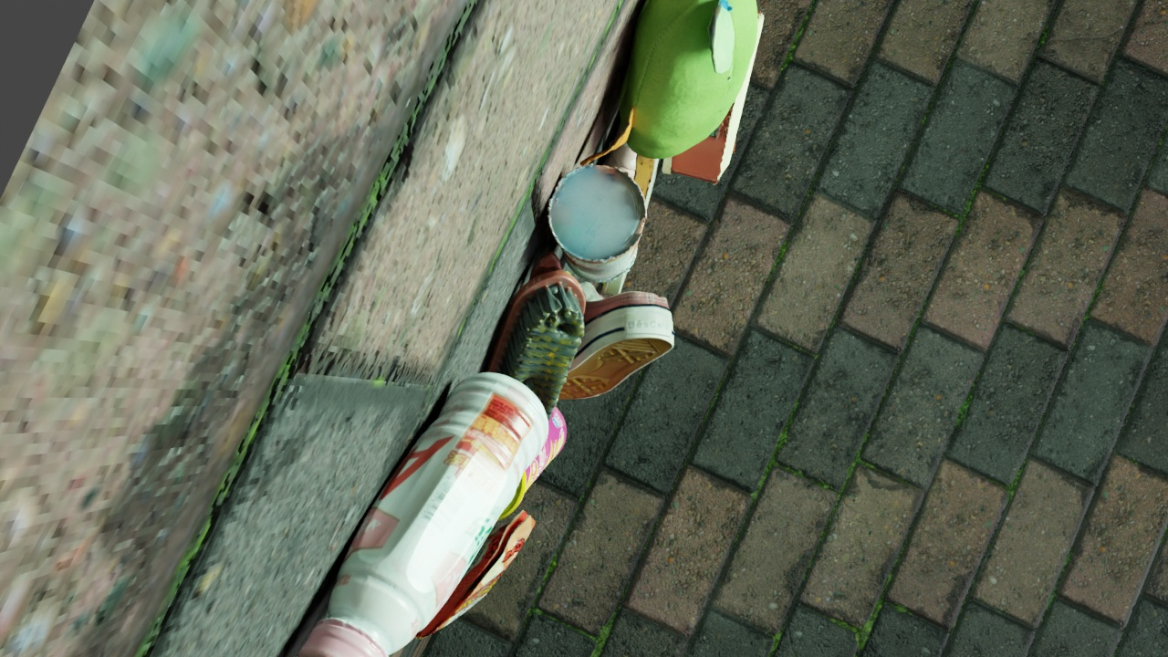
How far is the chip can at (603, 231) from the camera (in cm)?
68.0
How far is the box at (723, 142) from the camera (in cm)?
86.7
